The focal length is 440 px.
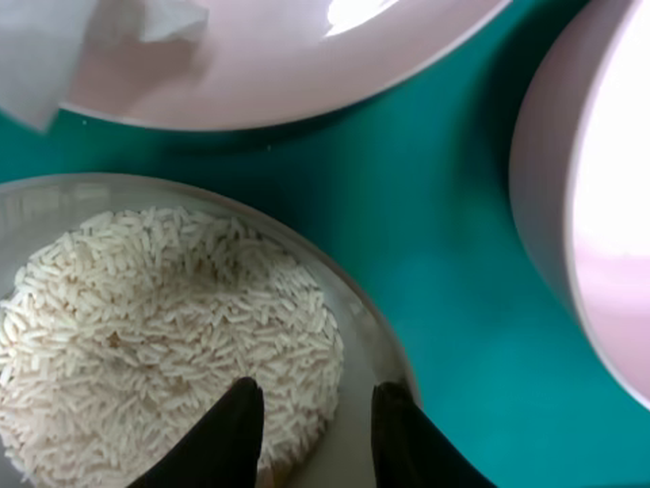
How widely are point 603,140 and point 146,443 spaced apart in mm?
152

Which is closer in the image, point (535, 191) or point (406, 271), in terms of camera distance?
point (535, 191)

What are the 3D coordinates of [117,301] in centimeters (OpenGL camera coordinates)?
(-5.6, -1.6, -11.8)

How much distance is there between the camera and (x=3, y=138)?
0.372ft

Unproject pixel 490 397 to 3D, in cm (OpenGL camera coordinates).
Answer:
(5.5, -5.1, -14.6)

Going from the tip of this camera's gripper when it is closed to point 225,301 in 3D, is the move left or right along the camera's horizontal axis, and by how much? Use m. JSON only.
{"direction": "left", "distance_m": 0.026}

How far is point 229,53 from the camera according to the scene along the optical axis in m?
0.106

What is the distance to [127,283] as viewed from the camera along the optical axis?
11.8cm

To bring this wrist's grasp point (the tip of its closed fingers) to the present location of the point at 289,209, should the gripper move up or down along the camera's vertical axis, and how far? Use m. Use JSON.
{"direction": "up", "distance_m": 0.044}

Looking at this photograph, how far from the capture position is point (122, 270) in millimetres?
117

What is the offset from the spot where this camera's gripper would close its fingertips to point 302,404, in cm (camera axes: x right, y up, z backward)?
(-0.4, -1.3, -3.4)

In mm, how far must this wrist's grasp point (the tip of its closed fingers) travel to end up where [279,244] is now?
45

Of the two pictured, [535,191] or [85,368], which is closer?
[535,191]

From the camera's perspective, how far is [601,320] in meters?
0.114

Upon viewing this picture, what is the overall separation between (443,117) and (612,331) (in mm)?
71

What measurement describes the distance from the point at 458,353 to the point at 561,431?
5.1 centimetres

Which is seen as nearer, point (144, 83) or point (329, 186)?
point (144, 83)

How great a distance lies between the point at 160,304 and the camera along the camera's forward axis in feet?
0.393

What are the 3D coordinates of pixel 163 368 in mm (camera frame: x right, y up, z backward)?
(-45, -35, -122)

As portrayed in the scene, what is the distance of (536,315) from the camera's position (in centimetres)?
13.9

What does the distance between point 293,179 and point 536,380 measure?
4.08 inches

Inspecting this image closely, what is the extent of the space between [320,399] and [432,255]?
54 millimetres

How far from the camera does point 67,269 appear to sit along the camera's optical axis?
11.5 centimetres

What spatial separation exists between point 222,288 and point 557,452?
130 millimetres

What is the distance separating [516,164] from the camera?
0.375 feet
